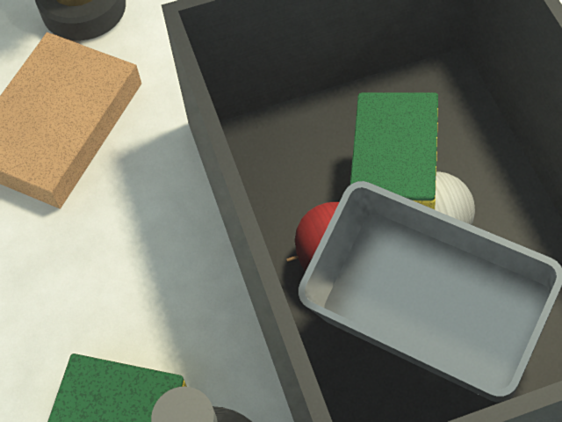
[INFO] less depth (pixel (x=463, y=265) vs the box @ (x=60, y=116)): pixel (x=463, y=265)
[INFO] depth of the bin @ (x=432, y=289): 69.1 centimeters
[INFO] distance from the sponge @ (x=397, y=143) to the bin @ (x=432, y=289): 12.8 centimeters
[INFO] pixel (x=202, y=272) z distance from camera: 78.7 centimeters
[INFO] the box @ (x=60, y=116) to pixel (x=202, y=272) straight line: 20.5 centimeters
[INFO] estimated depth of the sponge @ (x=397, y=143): 73.5 centimeters
